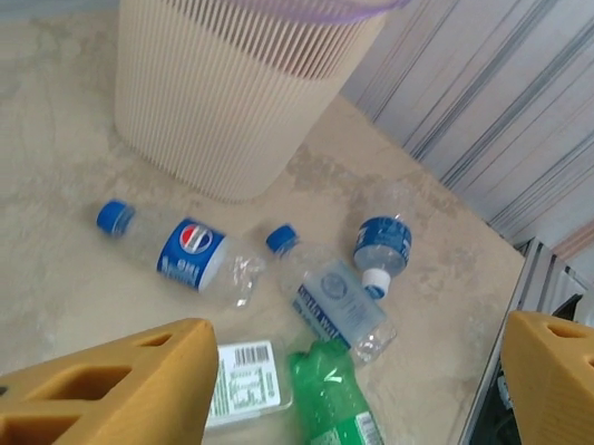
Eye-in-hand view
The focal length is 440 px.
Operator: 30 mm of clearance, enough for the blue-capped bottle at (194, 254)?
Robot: no
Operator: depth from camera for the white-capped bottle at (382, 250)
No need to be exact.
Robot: ~491 mm
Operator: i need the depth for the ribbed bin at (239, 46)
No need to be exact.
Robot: ~353 mm
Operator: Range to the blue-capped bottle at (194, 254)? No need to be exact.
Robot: ~379 mm
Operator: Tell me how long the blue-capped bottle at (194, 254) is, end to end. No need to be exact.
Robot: ~156 mm
